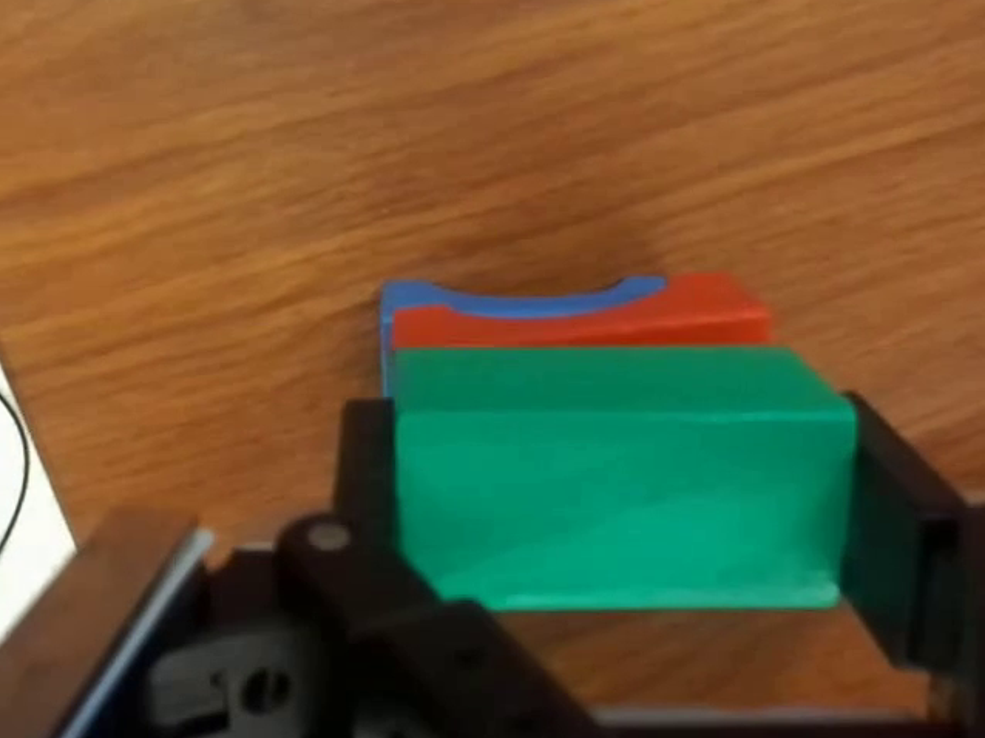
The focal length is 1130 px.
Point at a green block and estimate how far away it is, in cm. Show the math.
Pixel: (622, 471)
Opposite edges: (625, 348), (627, 608)
Apparent size = √((627 − 625)² + (608 − 348)²) = 260 px
Real size ≈ 3.6 cm
Depth = focal length × real size ÷ apparent size = 1130 × 3.6 ÷ 260 = 15.6 cm
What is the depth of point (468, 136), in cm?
22.2
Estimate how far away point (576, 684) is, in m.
0.25
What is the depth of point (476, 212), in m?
0.23
